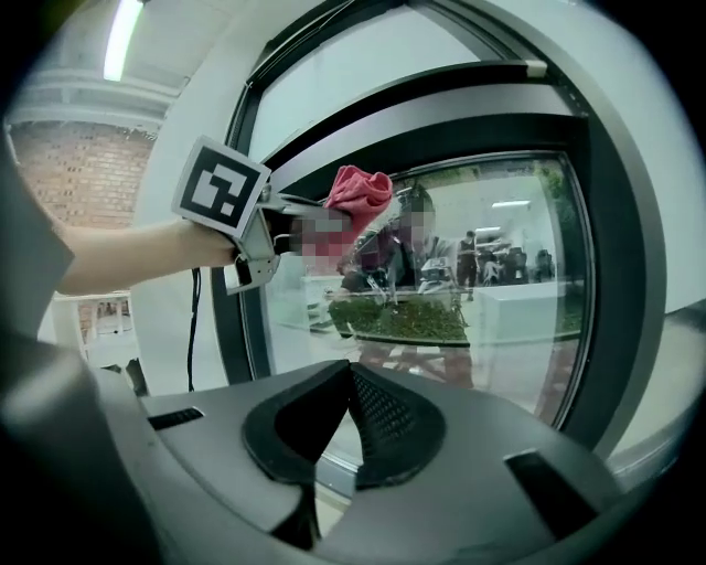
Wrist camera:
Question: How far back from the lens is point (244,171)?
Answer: Looks like 4 inches.

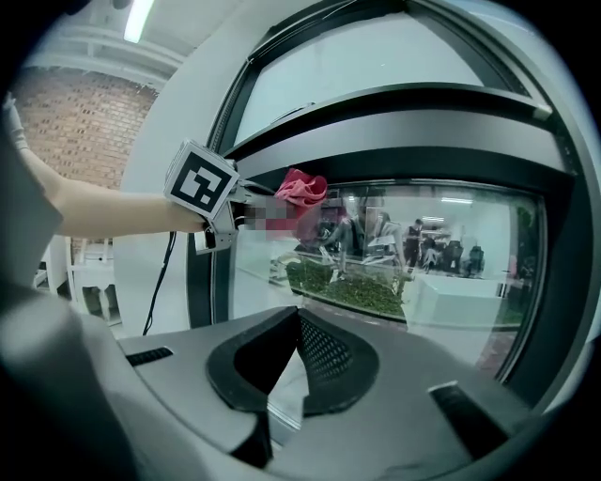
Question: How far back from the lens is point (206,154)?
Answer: Looks like 4 inches.

